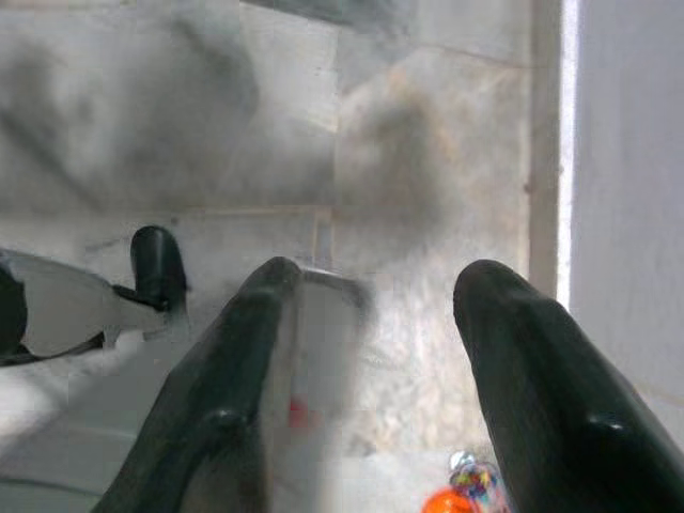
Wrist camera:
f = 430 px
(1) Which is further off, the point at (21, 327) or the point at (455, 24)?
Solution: The point at (455, 24).
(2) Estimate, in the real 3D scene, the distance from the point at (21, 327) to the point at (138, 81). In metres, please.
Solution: 0.450m.
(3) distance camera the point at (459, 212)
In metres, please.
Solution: 0.648m.
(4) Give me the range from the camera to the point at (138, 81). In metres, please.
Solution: 0.640m.
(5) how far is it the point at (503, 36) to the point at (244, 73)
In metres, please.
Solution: 0.392m.
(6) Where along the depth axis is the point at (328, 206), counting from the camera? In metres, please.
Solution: 0.645m.
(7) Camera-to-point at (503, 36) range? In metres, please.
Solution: 0.650m.
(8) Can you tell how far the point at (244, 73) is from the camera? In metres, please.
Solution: 0.642m.
